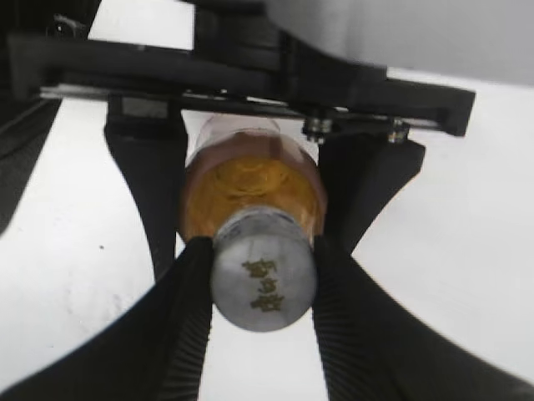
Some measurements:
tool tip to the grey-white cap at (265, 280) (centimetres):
1.4
